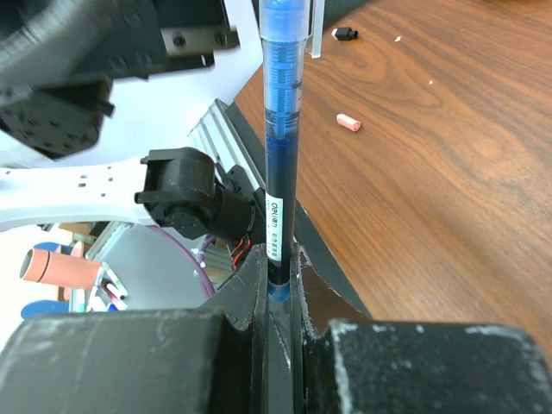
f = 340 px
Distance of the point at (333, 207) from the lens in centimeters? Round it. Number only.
38
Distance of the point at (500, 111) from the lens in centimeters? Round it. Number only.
29
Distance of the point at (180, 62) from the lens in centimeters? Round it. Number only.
15
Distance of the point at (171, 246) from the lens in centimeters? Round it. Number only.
58
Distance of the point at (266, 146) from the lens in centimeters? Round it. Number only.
10
